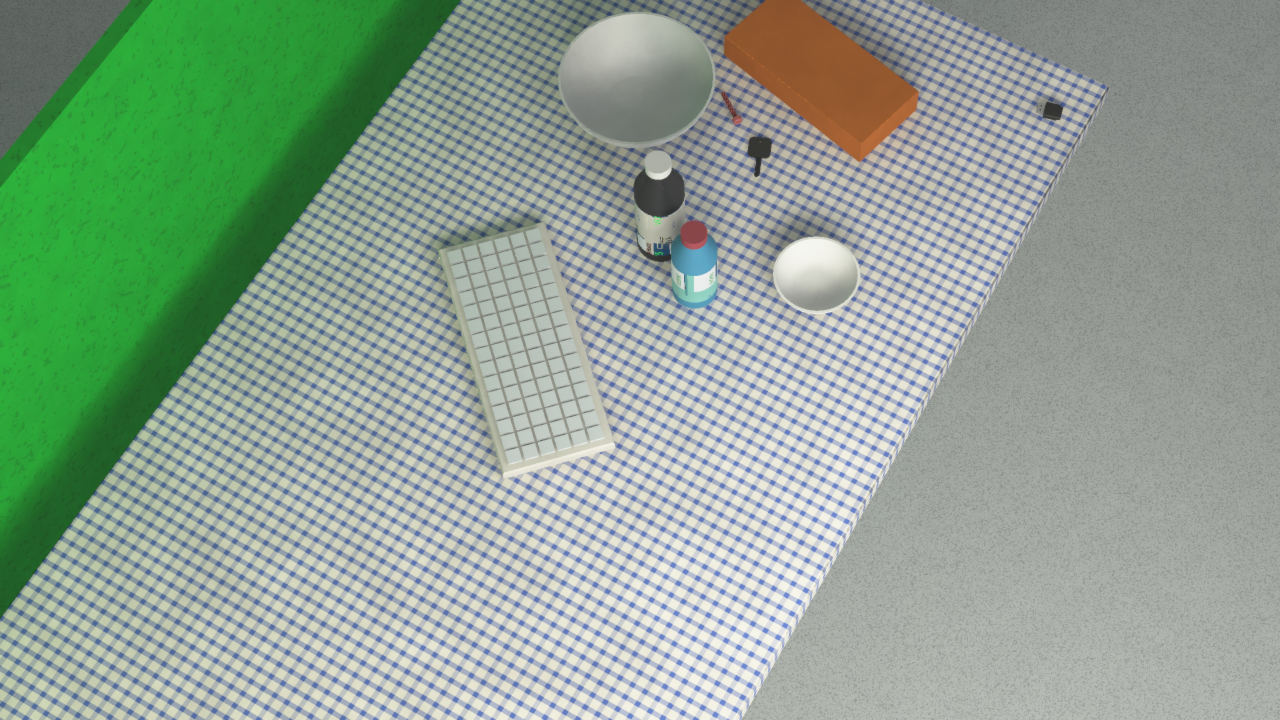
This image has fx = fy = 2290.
Camera distance of the bowl at [636, 79]?
Around 2.79 meters
Calculate the distance from the keyboard at [525, 350] to the box at [821, 74].
Around 0.50 meters
How far is the keyboard at [525, 350] from where the picture was taken?
Around 2.62 meters
The point at [885, 89] is how far from the camera?
Around 2.73 meters
The point at [811, 292] — depth?
Around 2.66 meters
What distance is there between the bowl at [636, 79] and the point at [811, 292]?
Around 0.36 meters
